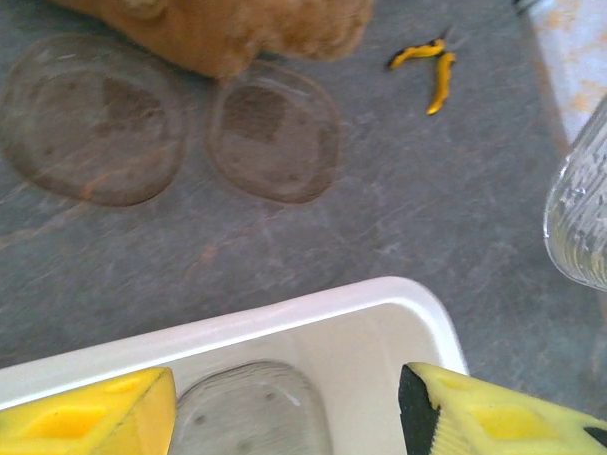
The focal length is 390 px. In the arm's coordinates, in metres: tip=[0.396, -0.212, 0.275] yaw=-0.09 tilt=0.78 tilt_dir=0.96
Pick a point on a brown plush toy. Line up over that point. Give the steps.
Brown plush toy: at (212, 37)
Going straight down, the gripper lands at: (203, 356)
Gap right in the image ~ 0.025 m
Gap up in the image ~ 0.240 m
Image right, in the arm's axes = (cos(yaw), sin(yaw)) = (cos(-0.09), sin(-0.09)) = (0.996, -0.090)
Image up, in the arm's axes = (-sin(yaw), cos(yaw)) = (0.090, 0.996)
Move = gap right * image right + gap up * image up = 0.025 * (0.996, -0.090) + 0.240 * (0.090, 0.996) = (0.046, 0.237) m
Target = tip + move = (0.396, -0.212) + (0.046, 0.237) = (0.442, 0.025) m
Distance to move = sqrt(0.046**2 + 0.237**2) = 0.241 m
Lined up already (within 0.02 m)? 0.241 >= 0.02, so no
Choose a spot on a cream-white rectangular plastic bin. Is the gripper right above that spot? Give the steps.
Cream-white rectangular plastic bin: at (345, 340)
Going straight down, the gripper lands at: (203, 356)
Gap right in the image ~ 0.123 m
Gap up in the image ~ 0.000 m
Image right, in the arm's axes = (cos(yaw), sin(yaw)) = (cos(-0.09), sin(-0.09)) = (0.996, -0.090)
Image up, in the arm's axes = (-sin(yaw), cos(yaw)) = (0.090, 0.996)
Move = gap right * image right + gap up * image up = 0.123 * (0.996, -0.090) + 0.000 * (0.090, 0.996) = (0.123, -0.011) m
Target = tip + move = (0.396, -0.212) + (0.123, -0.011) = (0.519, -0.223) m
Distance to move = sqrt(0.123**2 + (-0.011)**2) = 0.123 m
Lined up (within 0.02 m)? 0.123 >= 0.02, so no
